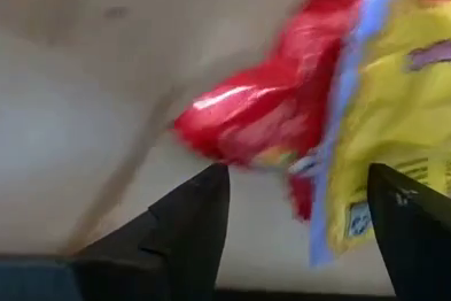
(1) For an observer opposite the camera and looking at it, does the red packet at (266,109) appear to the right of the yellow packet at (428,91)?
Solution: yes
(2) With pixel x growing to the right, is the x of the yellow packet at (428,91) minus the x of the red packet at (266,109) negative or positive?
Solution: positive
